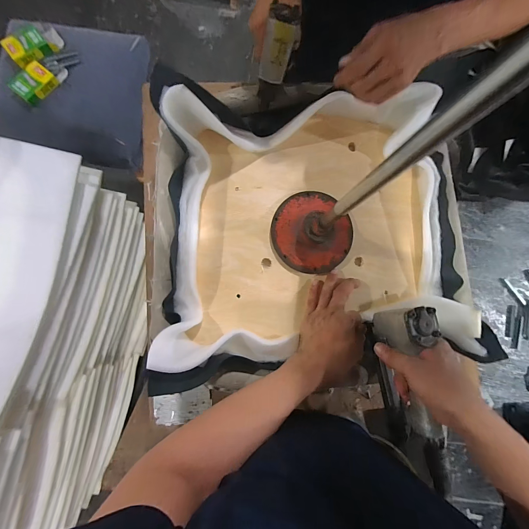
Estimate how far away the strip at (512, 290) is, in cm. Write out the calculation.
Endpoints: (499, 280), (527, 301)
Actual size: about 11.3 cm
Apparent size = sqrt((527 - 499)^2 + (301 - 280)^2) = 35 px
Focal length: about 290 px
Distance from the camera = focal length * actual size / apparent size = 290 * 11.3 / 35 = 93.6 cm
